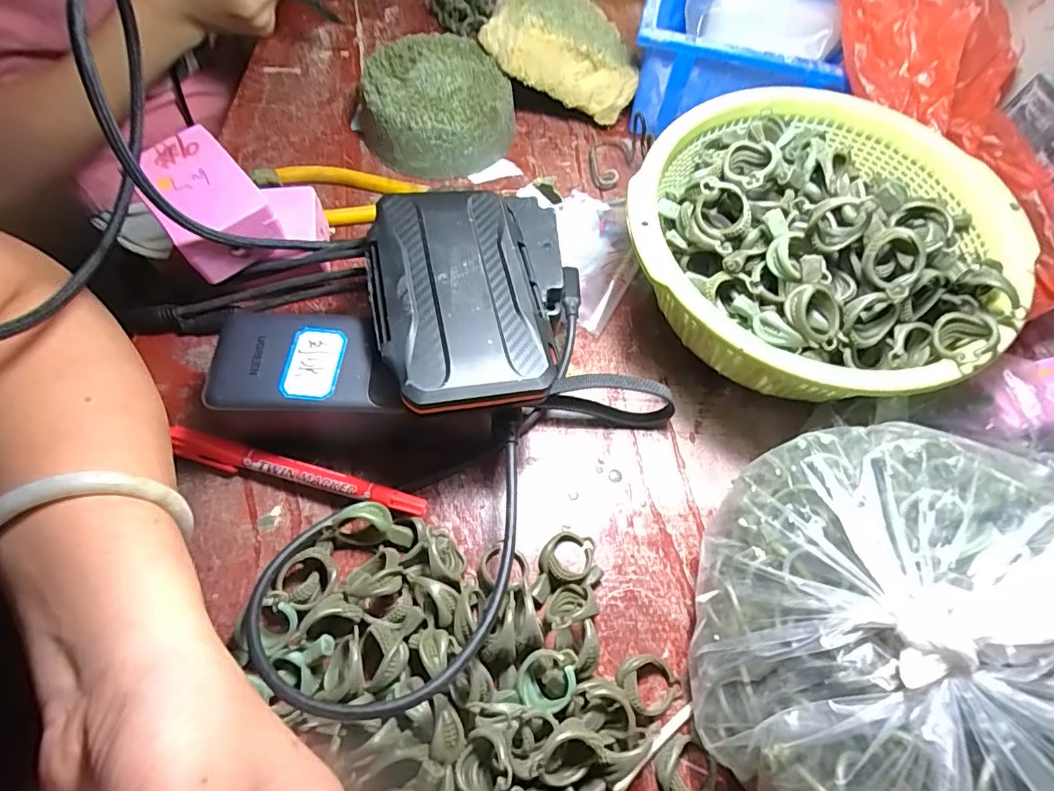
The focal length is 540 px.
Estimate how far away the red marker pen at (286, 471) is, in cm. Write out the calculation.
Opposite edges: (170, 439), (425, 514)
Actual size across the line of sight ≈ 13.3 cm
Size in the image = √((425 - 170)² + (514 - 439)²) = 266 px
Depth = focal length · actual size / size in the image = 540 · 13.3 / 266 = 27.0 cm
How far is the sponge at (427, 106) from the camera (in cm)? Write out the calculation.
Opposite edges: (359, 111), (515, 111)
Actual size across the line of sight ≈ 11.1 cm
Size in the image = 515 - 359 = 156 px
Depth = focal length · actual size / size in the image = 540 · 11.1 / 156 = 38.4 cm
